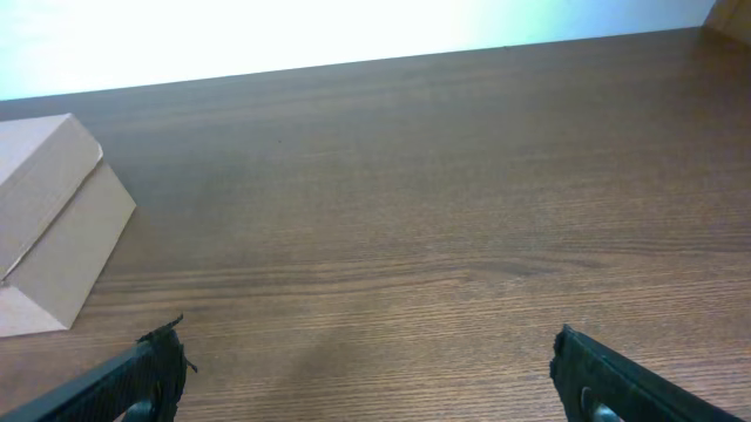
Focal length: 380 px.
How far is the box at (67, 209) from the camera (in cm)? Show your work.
True size ≈ 15.8 cm
Edge pixels: (67, 115), (67, 327)
Apparent size = 327 - 115 = 212 px
Depth = focal length * true size / apparent size = 380 * 15.8 / 212 = 28.3 cm
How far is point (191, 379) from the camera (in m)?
0.237
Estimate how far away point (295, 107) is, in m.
0.490
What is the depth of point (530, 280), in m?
0.271
